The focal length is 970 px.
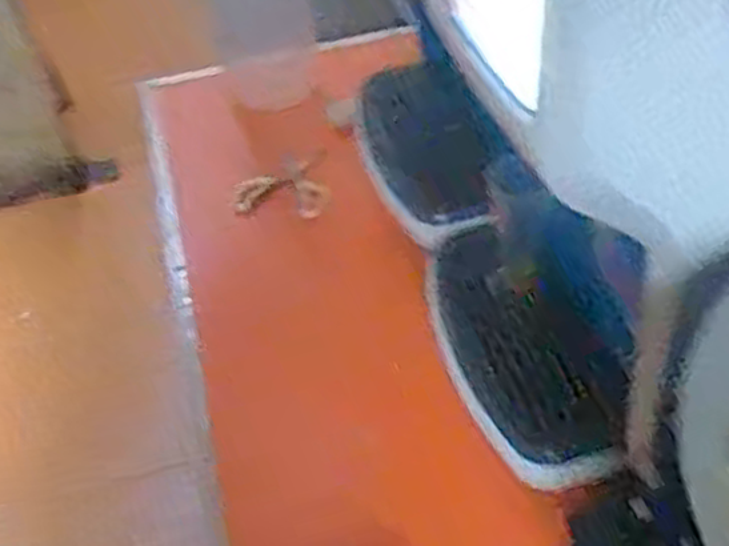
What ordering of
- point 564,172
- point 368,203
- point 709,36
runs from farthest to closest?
1. point 368,203
2. point 564,172
3. point 709,36

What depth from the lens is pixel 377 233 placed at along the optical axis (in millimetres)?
1079

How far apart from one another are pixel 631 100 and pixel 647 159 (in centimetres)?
4.7

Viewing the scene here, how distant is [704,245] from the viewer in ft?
1.826

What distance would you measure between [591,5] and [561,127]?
0.077 metres

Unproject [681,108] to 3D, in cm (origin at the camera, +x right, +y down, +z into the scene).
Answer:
(15.8, -8.2, 48.0)

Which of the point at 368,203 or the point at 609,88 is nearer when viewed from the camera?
the point at 609,88

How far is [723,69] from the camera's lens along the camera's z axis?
18.07 inches

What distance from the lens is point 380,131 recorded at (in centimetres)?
106.0

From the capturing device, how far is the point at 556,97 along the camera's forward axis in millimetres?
468

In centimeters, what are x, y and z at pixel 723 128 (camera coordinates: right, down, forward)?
(18.4, -7.4, 49.3)

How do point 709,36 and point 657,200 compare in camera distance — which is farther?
point 657,200

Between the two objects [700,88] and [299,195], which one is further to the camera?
[299,195]

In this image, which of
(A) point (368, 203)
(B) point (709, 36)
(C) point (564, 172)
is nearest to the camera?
(B) point (709, 36)

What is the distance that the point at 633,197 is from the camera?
1.736 ft

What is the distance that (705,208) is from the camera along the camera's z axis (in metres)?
0.536

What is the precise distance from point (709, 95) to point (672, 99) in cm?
1.9

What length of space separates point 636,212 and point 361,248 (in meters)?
0.568

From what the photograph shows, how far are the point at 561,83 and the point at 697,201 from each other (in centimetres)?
12.7

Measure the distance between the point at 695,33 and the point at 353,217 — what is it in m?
0.662

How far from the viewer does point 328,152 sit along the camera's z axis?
106.4cm

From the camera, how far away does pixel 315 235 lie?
3.576 ft

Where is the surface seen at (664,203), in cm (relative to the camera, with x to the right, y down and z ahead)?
(16.6, -3.9, 53.3)
